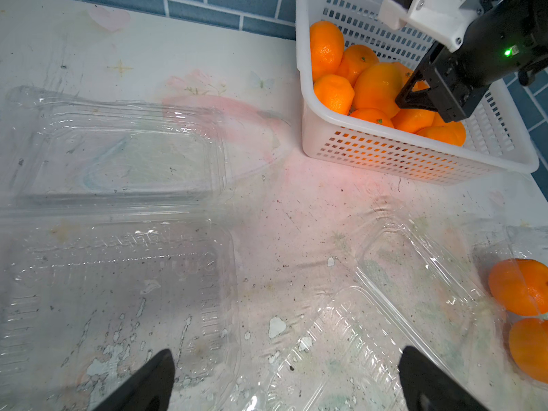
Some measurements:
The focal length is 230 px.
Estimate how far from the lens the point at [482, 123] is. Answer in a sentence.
The picture puts the point at [482, 123] at a depth of 363 mm.

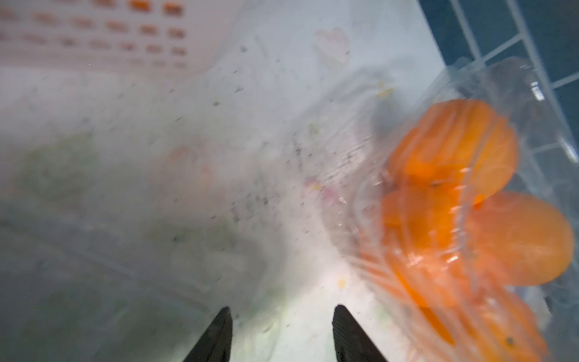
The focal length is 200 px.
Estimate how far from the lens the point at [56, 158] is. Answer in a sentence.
The picture puts the point at [56, 158] at a depth of 104 mm.

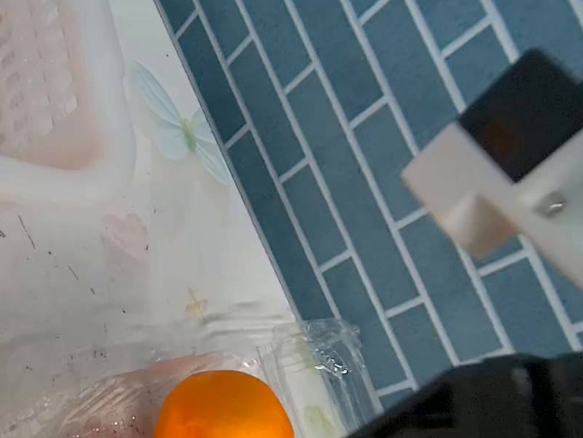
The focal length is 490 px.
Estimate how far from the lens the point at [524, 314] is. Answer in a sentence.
The picture puts the point at [524, 314] at a depth of 421 mm.

